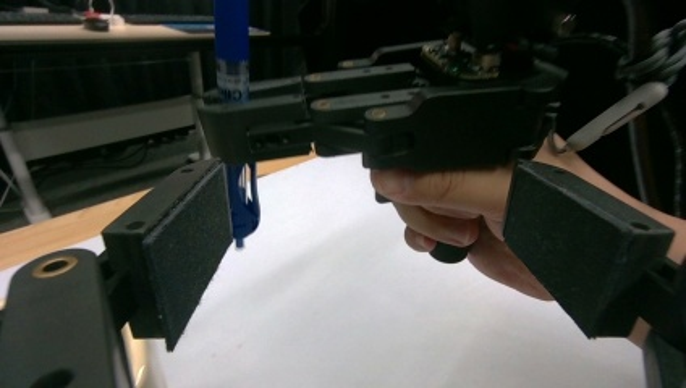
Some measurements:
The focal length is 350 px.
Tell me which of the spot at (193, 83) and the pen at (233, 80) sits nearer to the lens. pen at (233, 80)
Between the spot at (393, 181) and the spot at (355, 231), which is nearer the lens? spot at (393, 181)
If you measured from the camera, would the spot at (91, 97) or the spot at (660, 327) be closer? spot at (660, 327)
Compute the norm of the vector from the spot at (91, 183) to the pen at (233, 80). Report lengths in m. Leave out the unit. 2.042
